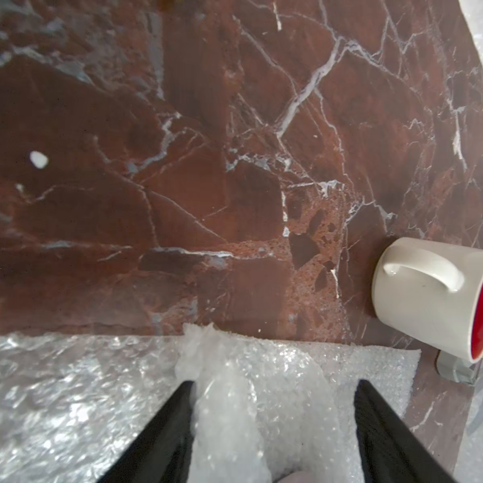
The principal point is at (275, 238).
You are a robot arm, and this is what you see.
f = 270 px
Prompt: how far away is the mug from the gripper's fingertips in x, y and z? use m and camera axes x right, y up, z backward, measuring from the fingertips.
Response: [0.123, 0.019, -0.107]

